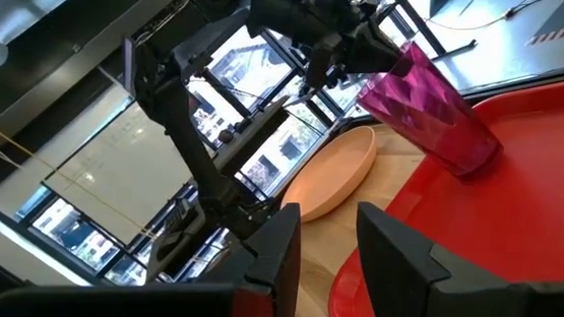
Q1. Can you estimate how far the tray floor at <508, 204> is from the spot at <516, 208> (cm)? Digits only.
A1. 1.1

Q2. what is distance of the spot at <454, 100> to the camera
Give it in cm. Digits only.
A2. 33.2

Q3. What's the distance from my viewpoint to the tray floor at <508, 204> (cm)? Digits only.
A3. 31.0

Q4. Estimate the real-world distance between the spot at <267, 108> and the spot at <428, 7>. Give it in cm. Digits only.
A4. 344.0

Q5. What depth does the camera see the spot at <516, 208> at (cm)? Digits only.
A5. 29.9

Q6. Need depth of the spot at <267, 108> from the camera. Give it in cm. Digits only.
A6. 129.5

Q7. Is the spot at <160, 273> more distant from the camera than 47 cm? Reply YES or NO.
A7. YES

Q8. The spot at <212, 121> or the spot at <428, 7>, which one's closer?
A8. spot at <212, 121>

